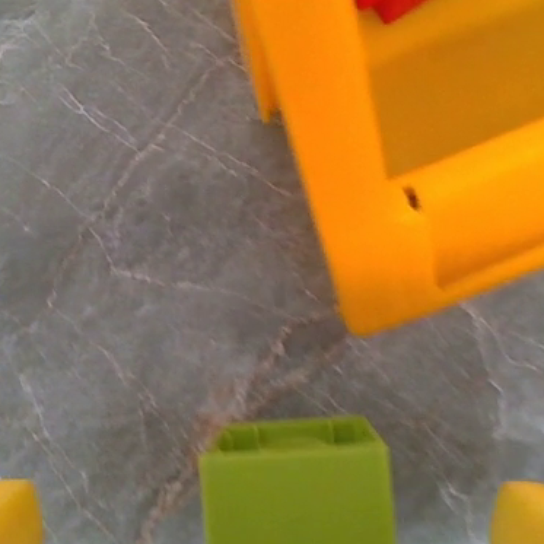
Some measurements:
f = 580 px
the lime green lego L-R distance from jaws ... 0.5 centimetres to the right
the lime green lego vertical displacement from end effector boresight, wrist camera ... 0.1 centimetres up
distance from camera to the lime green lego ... 9.5 centimetres
